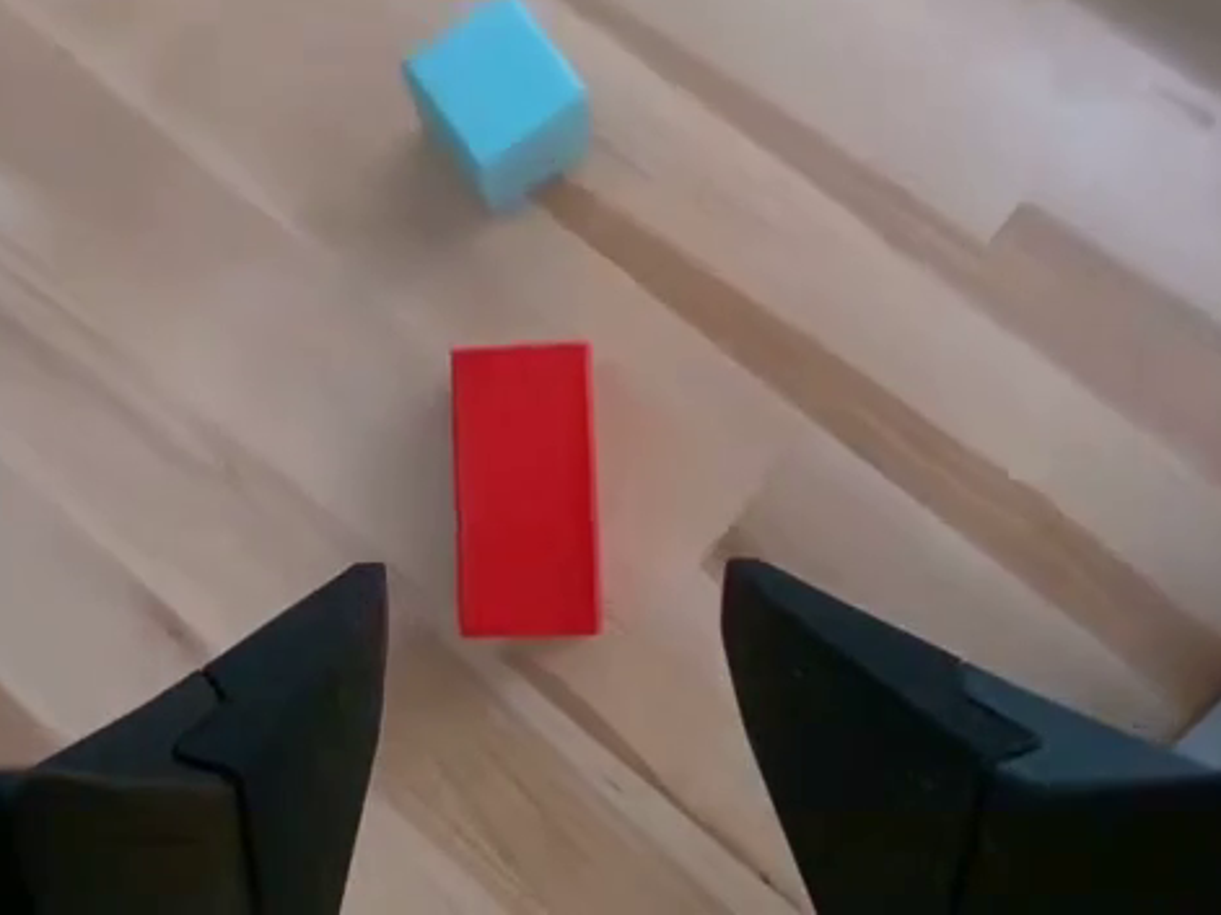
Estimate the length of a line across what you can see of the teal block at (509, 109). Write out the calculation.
Actual size ≈ 4.3 cm
Endpoints: (446, 31), (561, 175)
Apparent size = sqrt((561 - 446)^2 + (175 - 31)^2) = 184 px
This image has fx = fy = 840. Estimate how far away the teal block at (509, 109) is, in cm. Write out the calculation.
Depth = focal length * actual size / apparent size = 840 * 4.3 / 184 = 19.6 cm
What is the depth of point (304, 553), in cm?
20.8
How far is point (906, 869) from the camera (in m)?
0.07
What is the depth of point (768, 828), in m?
0.19
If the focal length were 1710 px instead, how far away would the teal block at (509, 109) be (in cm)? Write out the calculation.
Depth = focal length * actual size / apparent size = 1710 * 4.3 / 184 = 40.0 cm
